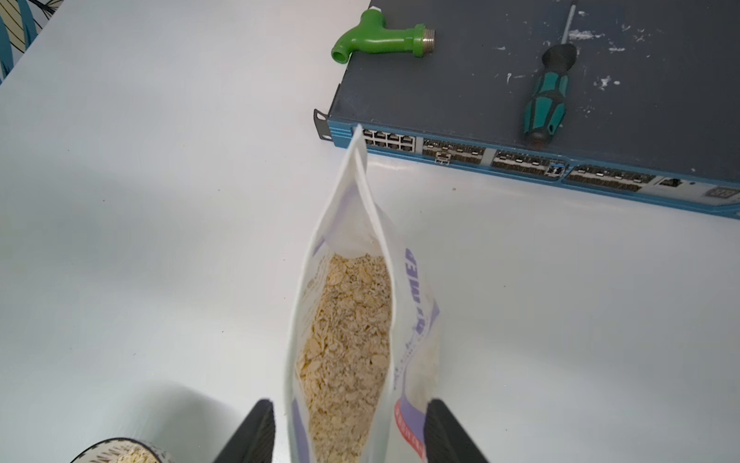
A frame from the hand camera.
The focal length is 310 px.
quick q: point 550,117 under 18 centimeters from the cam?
No.
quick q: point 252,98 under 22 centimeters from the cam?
No.
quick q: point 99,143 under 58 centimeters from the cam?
Yes.
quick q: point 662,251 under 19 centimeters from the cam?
No.
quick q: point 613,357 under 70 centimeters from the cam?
Yes.
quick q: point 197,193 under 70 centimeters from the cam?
Yes.
